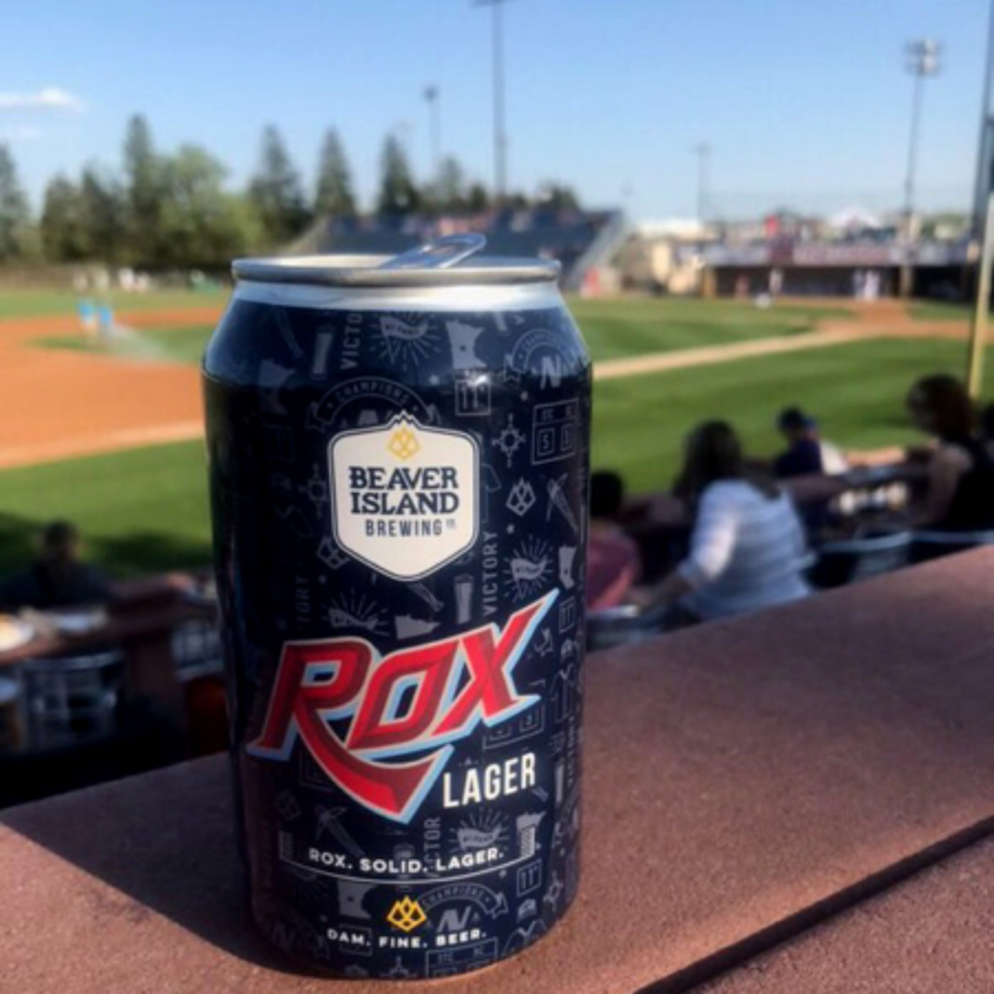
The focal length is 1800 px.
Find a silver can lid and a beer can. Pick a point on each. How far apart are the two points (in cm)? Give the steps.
Silver can lid: at (403, 268), depth ≈ 29.8 cm
Beer can: at (403, 601), depth ≈ 30.0 cm
Difference across the image ≈ 5.5 cm
Depth difference = 30.0 − 29.8 = 0.2 cm
Distance = √(difference across the image² + depth difference²) = √(5.5² + 0.2²) = 5.5 cm
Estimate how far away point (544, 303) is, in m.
0.31
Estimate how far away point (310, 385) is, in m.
0.29
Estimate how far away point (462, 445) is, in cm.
29.6
